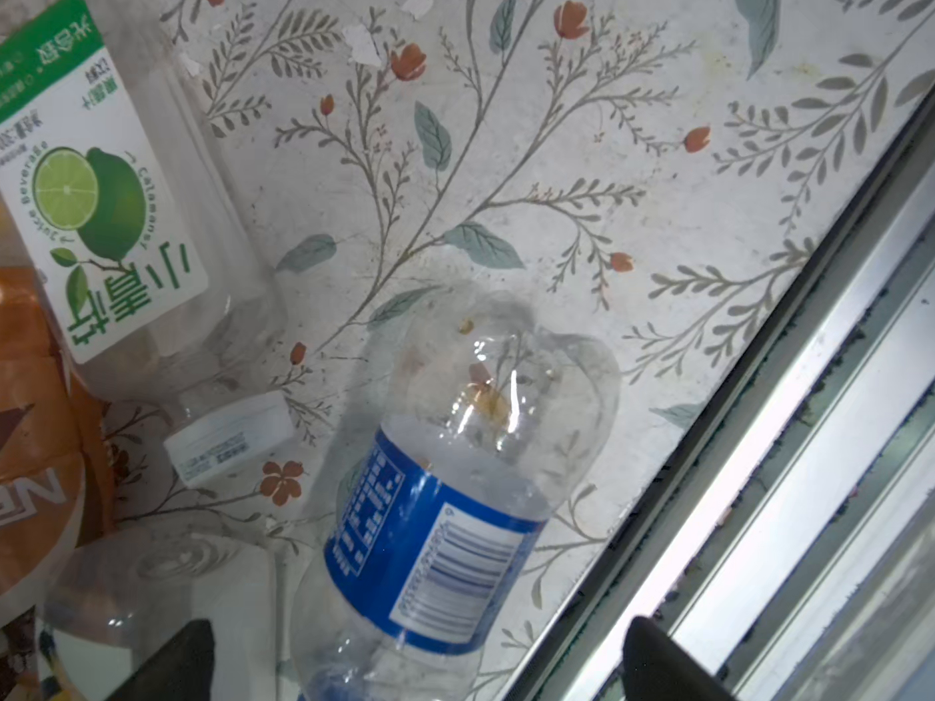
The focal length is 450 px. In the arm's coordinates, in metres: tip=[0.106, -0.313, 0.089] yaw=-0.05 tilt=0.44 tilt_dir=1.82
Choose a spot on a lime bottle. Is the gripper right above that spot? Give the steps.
Lime bottle: at (75, 95)
Spot straight below the gripper: (422, 598)
Gap right in the image ≈ -0.107 m
Gap up in the image ≈ 0.134 m
Image right, in the arm's axes = (cos(yaw), sin(yaw)) = (cos(-0.05), sin(-0.05)) = (0.999, -0.050)
Image up, in the arm's axes = (-sin(yaw), cos(yaw)) = (0.050, 0.999)
Move = gap right × image right + gap up × image up = -0.107 × (0.999, -0.050) + 0.134 × (0.050, 0.999) = (-0.100, 0.139) m
New position = tip + move = (0.106, -0.313) + (-0.100, 0.139) = (0.006, -0.174) m
Length of the move = √((-0.100)² + 0.139²) = 0.171 m
Lined up (within 0.02 m)? 0.171 ≥ 0.02, so no
